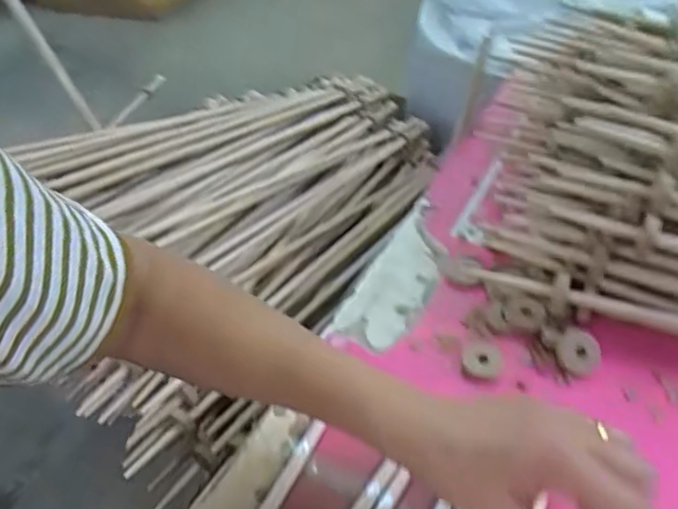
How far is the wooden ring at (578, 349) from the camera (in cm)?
50.6
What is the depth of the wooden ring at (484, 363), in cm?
51.0
